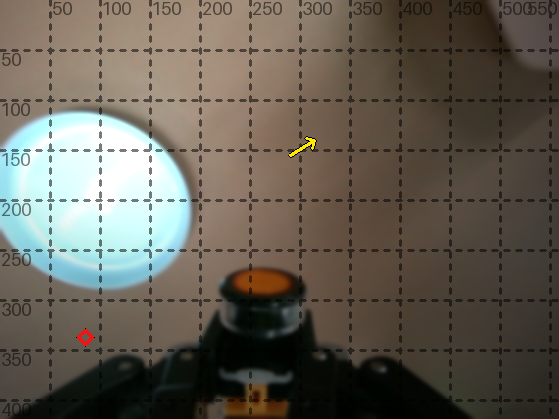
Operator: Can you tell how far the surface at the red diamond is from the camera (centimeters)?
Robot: 40.4 centimetres
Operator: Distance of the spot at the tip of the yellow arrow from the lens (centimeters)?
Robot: 36.3 centimetres
